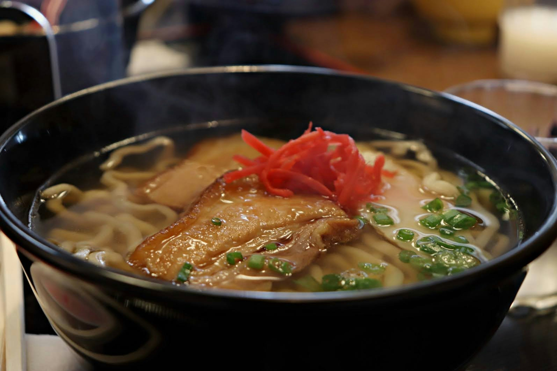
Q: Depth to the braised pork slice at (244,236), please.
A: That's 26.5 cm.
